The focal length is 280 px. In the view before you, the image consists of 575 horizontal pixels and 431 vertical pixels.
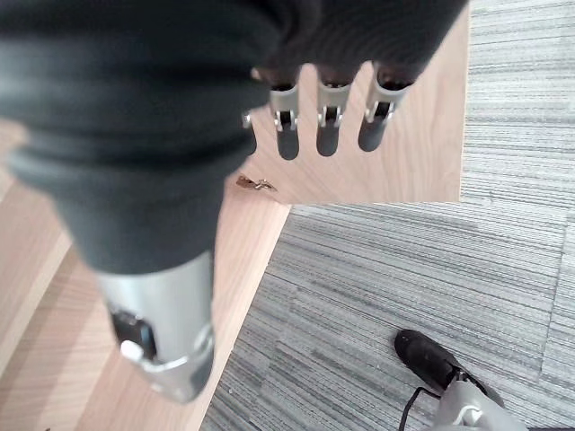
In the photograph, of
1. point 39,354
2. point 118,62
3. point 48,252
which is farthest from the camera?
point 39,354

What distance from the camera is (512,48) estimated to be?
64.3 cm

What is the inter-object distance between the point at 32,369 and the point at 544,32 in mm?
1202

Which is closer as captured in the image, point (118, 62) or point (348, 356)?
point (118, 62)

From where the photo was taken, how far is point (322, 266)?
2.081 ft

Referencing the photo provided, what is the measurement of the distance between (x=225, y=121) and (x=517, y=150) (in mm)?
714

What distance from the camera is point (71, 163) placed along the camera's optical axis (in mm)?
52

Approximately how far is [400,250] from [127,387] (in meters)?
0.593

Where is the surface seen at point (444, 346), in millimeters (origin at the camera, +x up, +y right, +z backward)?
(-201, 295, -495)

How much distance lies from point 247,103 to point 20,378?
23.29 inches

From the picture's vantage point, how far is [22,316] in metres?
0.261

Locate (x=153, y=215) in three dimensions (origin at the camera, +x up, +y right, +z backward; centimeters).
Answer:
(0.3, -2.6, -6.1)

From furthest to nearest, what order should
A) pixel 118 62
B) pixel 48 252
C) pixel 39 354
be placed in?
pixel 39 354 → pixel 48 252 → pixel 118 62

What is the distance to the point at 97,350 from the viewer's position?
1.772ft

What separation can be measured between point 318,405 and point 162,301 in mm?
578

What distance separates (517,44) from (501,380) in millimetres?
717

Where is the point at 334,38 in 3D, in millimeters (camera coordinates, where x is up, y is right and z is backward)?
(49, 16, -73)

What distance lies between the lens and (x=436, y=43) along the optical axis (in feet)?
0.262

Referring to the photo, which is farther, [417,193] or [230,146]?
[417,193]

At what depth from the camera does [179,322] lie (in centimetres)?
8.1

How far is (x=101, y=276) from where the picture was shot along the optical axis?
2.74 inches

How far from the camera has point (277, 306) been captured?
25.27 inches

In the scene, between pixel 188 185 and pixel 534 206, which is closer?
pixel 188 185
